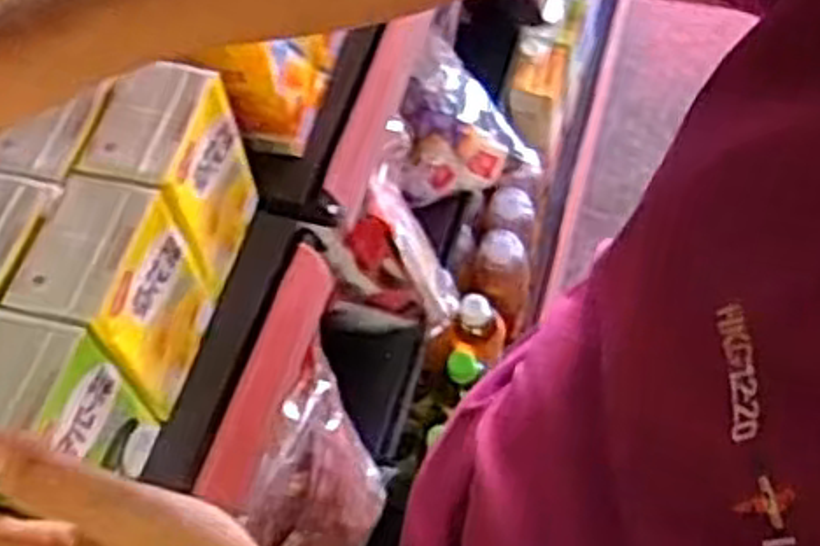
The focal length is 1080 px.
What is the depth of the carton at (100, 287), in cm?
47.7
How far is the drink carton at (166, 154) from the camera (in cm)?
51.1
